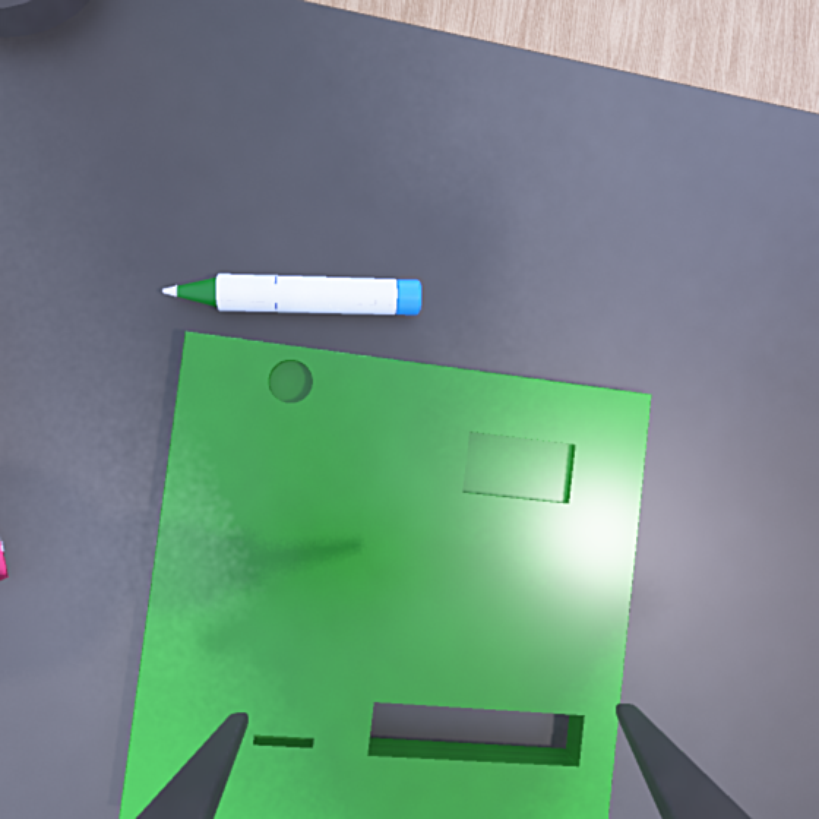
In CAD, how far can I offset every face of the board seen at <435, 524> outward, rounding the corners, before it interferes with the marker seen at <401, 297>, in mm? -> 11 millimetres
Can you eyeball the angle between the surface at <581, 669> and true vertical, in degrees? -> 90 deg
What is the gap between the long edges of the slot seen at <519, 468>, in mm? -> 26 millimetres
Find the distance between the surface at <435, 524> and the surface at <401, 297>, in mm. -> 95 millimetres
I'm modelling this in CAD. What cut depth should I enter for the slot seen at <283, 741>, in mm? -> 6 millimetres
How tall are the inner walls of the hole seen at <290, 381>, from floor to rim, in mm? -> 6 millimetres
